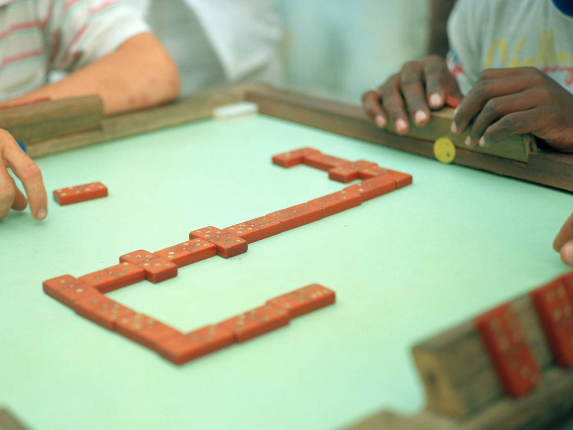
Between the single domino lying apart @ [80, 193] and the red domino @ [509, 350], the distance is 41.5 cm.
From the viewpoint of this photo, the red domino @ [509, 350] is 68.8 cm away.
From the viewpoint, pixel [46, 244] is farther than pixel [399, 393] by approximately 18.7 cm.
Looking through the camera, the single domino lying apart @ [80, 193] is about 97.4 cm away.
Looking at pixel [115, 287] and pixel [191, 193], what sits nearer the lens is pixel [115, 287].
